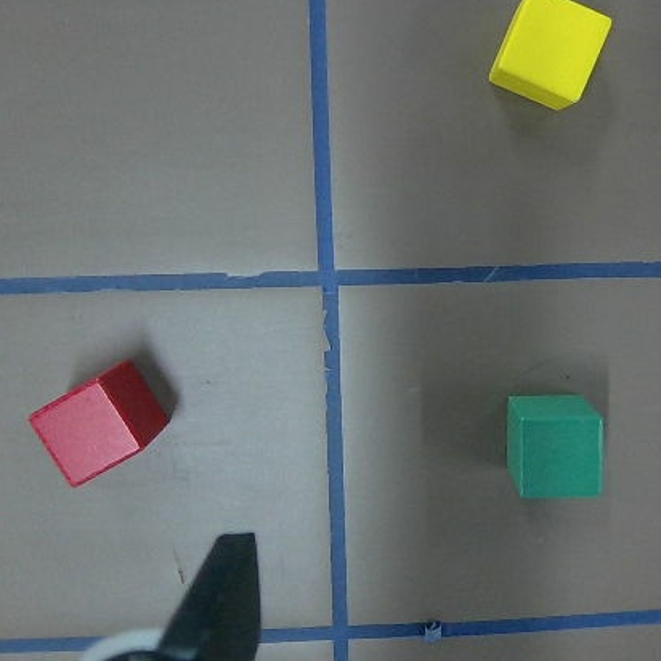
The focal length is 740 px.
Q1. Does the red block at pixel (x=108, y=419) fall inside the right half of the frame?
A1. no

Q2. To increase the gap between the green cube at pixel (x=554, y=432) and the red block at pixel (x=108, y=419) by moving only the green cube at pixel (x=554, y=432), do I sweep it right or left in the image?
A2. right

